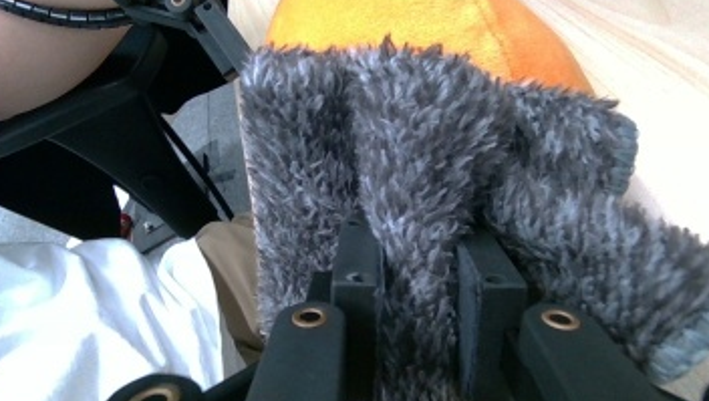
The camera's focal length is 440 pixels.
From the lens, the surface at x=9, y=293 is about 33.4 centimetres away.
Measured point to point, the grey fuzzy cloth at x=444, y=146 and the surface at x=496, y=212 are 2.0 centimetres apart.
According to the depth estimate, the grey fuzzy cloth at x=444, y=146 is 8.5 centimetres from the camera.
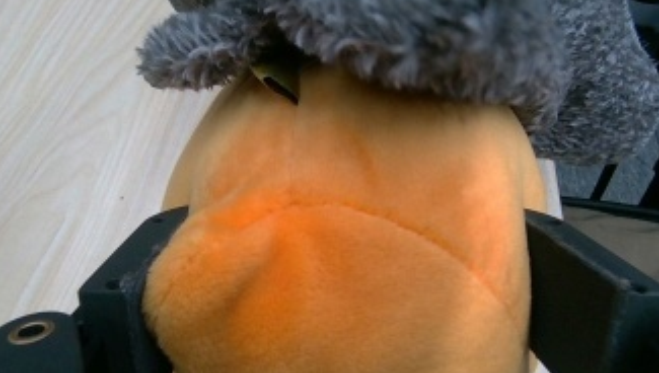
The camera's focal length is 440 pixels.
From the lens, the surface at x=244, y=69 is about 8.3 centimetres away.
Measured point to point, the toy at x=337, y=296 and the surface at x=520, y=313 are 3.4 centimetres apart.
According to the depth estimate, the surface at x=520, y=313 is 7.7 centimetres from the camera.
